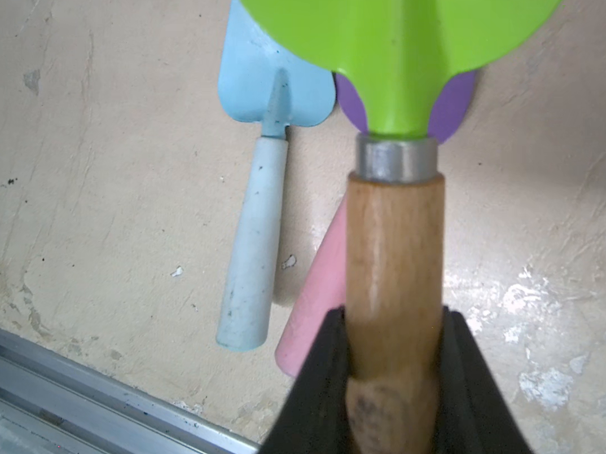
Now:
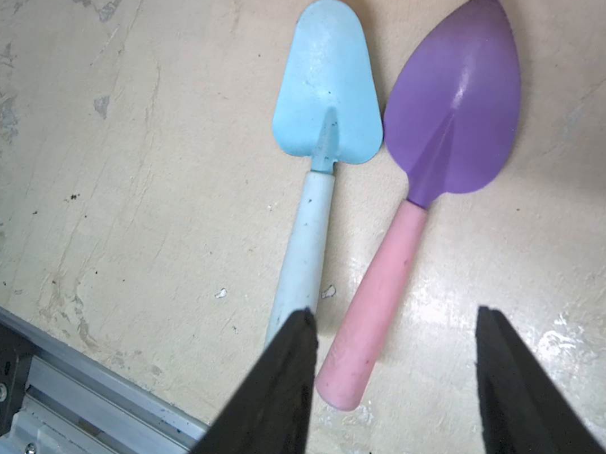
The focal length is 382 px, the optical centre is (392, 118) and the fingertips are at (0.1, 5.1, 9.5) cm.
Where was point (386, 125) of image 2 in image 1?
[338, 84]
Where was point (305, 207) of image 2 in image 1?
[256, 175]
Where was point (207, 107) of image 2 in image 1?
[148, 75]
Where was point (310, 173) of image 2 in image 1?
[260, 139]
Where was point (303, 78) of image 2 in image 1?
[247, 38]
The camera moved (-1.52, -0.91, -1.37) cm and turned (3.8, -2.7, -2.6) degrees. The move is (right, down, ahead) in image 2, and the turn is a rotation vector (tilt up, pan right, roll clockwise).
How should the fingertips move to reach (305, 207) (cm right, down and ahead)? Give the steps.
In image 1: (256, 175)
Lens distortion: small
With the camera's turn undone = (256, 175) rotated by (-3.8, 2.7, 2.6) degrees = (272, 194)
Shift in x = 272 − 305 = -33 px
Pixels from centre = 272 − 392 = -120 px
Depth = (focal length × move right − pixels from centre × move ahead) ÷ shift = (382 × (-1.52) − (-120) × (-1.37)) ÷ (-33) = (-580.64 − 164.4) ÷ (-33) = -745.04 ÷ (-33) = 22.6 cm
Right of the camera ≈ -5.2 cm
Down from the camera ≈ 4.9 cm
Offset = (right, down, depth) − fingertips = (-5.2, 4.9, 22.6) − (0.1, 5.1, 9.5) = (-5.3, -0.2, 13.1) cm
Between the fingers? no
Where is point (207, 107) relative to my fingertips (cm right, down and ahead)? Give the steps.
In image 1: (148, 75)
Lens distortion: small
With the camera's turn undone = (148, 75) rotated by (-3.8, 2.7, 2.6) degrees = (176, 91)
Shift in x = 176 − 207 = -31 px
Pixels from centre = 176 − 392 = -216 px
Depth = (focal length × move right − pixels from centre × move ahead) ÷ shift = (382 × (-1.52) − (-216) × (-1.37)) ÷ (-31) = (-580.64 − 295.92) ÷ (-31) = -876.56 ÷ (-31) = 28.3 cm
Right of the camera = (x − centre x) × depth ÷ focal length = (207 − 392) × 28.3 ÷ 382 = -13.7 cm
Down from the camera = (y − centre y) × depth ÷ focal length = (107 − 118) × 28.3 ÷ 382 = -0.8 cm
Offset = (right, down, depth) − fingertips = (-13.7, -0.8, 28.3) − (0.1, 5.1, 9.5) = (-13.8, -5.9, 18.8) cm
Between the fingers? no
